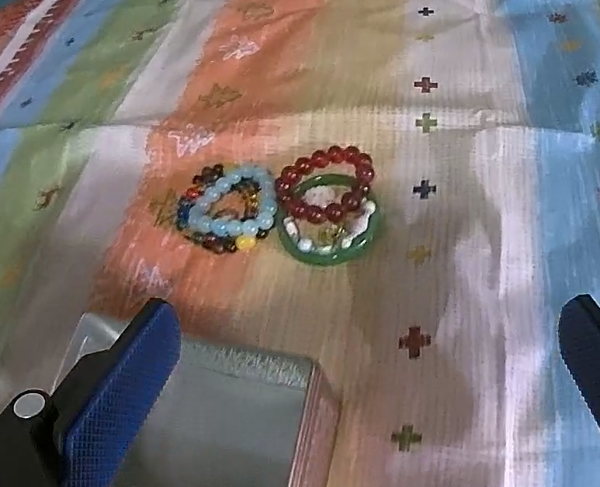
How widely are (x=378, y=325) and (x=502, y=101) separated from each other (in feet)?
0.697

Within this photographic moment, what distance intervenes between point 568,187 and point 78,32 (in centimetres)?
61.6

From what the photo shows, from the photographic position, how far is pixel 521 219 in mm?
297

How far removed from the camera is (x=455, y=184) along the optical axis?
320 millimetres

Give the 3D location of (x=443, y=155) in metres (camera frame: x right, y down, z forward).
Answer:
(0.104, -0.064, 0.333)

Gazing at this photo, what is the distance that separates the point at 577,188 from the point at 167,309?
29.9 cm

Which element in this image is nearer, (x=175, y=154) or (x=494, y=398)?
(x=494, y=398)

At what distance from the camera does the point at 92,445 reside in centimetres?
7.6

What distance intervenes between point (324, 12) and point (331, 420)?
0.405 metres

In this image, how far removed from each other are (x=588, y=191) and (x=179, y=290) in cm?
29.9

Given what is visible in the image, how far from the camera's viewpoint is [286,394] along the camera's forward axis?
21.0 centimetres

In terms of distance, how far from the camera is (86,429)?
75 mm

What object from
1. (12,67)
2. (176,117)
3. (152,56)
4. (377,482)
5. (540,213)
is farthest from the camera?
(12,67)

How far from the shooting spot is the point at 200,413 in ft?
0.702

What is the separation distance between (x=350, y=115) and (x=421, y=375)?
206 mm

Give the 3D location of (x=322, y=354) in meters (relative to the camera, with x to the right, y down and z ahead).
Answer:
(0.012, 0.068, 0.288)

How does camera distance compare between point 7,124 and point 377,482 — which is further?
point 7,124

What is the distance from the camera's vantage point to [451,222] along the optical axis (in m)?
0.307

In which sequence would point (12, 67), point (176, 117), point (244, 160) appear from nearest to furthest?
point (244, 160) < point (176, 117) < point (12, 67)

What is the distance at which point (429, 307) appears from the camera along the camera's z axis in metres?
0.279

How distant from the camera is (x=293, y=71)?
1.389 feet

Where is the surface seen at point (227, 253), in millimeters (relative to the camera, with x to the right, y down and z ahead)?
(-52, 8, 340)

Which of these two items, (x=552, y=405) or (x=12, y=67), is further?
(x=12, y=67)
